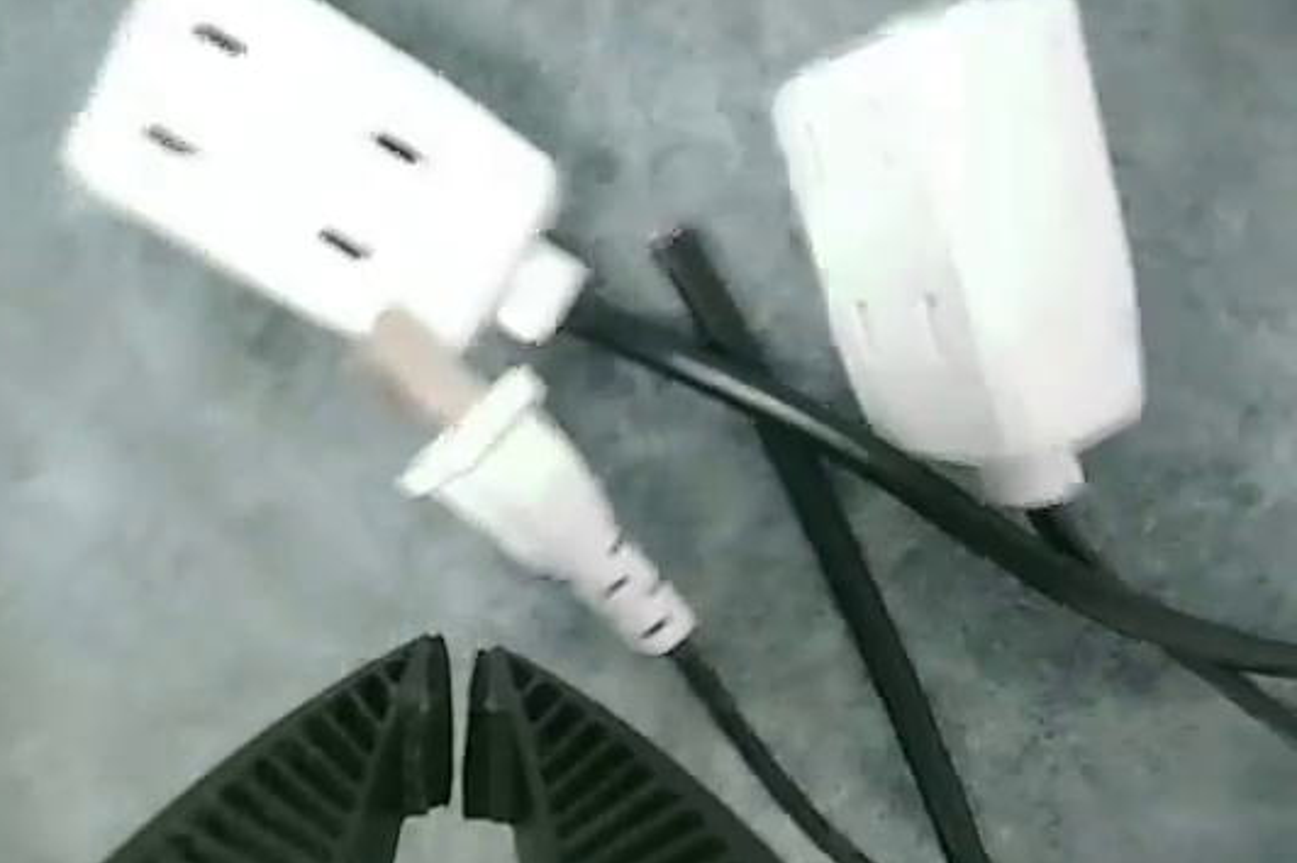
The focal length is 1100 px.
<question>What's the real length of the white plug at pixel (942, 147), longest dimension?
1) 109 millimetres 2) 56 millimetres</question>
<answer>2</answer>
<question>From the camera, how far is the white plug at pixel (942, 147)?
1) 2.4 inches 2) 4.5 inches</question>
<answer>2</answer>
